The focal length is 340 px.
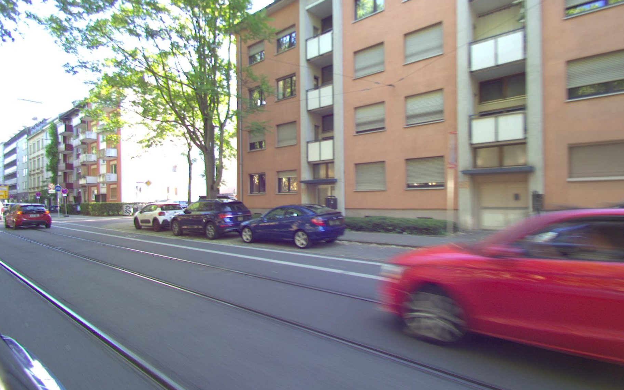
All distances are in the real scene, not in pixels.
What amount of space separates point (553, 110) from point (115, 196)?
40784mm

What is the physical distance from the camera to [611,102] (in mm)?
11426

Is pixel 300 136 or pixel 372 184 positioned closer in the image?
pixel 372 184

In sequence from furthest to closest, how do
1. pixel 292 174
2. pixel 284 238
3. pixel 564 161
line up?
pixel 292 174 > pixel 564 161 > pixel 284 238

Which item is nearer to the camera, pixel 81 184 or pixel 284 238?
pixel 284 238

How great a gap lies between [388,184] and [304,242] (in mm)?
7166

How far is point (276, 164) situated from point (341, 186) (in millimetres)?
5391

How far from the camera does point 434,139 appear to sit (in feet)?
49.5

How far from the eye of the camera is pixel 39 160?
62.8 m

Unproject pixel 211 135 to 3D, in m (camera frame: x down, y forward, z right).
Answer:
(-3.97, 23.08, -6.84)

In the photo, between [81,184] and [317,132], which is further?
[81,184]

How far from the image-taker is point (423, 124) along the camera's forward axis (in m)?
15.4

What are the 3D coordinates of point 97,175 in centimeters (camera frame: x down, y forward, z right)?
(-237, 4240, -2714)

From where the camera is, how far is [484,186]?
46.4 ft

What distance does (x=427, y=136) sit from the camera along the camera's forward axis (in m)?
15.3

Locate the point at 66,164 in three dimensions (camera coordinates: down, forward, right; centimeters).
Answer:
(-431, 4959, -3638)

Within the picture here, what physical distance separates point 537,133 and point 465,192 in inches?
124

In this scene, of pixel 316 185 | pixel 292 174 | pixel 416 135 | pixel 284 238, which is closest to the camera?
pixel 284 238

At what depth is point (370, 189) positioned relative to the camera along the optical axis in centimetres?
1733

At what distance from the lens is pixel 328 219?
35.5 ft

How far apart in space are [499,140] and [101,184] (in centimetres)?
3976

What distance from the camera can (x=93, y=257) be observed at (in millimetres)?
9231

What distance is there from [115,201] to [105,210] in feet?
16.1
